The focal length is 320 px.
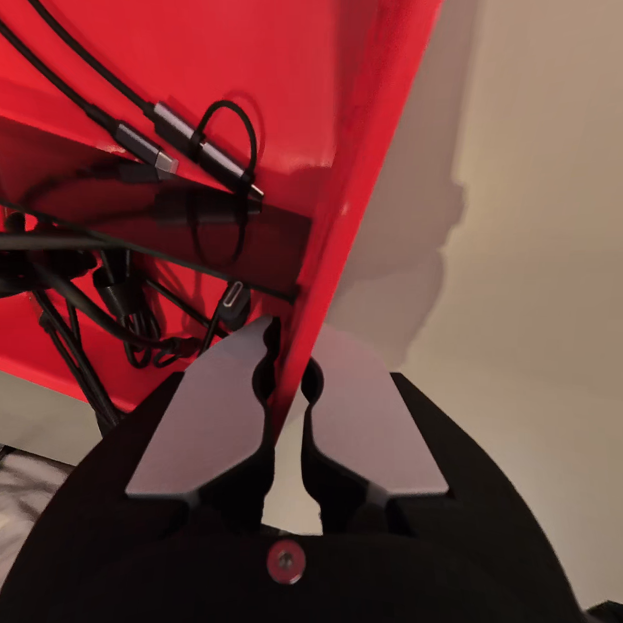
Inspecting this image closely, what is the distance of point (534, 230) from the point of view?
0.154m

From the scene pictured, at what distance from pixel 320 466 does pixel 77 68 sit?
0.630 feet

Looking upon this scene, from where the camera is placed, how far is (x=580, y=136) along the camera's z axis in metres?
0.136

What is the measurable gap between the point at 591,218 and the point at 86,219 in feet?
0.643

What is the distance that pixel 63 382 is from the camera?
19.4cm

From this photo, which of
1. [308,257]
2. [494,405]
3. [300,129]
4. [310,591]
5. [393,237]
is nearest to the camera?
[310,591]

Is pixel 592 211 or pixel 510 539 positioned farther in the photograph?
pixel 592 211

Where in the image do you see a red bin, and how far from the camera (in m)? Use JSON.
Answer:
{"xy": [360, 167], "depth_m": 0.070}

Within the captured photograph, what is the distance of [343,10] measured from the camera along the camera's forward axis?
0.404ft

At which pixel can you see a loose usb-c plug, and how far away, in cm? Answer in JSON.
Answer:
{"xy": [233, 299], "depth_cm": 14.6}

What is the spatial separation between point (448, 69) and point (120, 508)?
0.170 metres

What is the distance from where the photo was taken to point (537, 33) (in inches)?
4.89

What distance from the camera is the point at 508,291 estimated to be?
16.9cm

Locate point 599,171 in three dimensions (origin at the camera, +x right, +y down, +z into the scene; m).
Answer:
(0.112, -0.054, 0.140)

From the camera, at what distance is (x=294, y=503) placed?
1.014 feet

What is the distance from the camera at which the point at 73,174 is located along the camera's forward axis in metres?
0.129

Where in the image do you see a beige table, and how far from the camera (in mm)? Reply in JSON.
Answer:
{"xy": [552, 242], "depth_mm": 155}

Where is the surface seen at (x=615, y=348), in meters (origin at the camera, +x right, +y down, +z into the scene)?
(0.152, 0.020, 0.173)

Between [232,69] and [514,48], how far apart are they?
10.3 cm

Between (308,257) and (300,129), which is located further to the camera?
(300,129)
